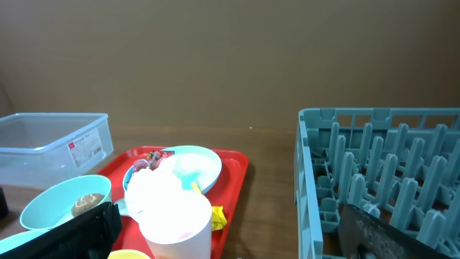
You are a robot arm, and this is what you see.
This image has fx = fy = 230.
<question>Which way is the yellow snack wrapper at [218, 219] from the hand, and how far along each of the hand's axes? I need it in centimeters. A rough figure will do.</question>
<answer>left 1 / down 18 / forward 18</answer>
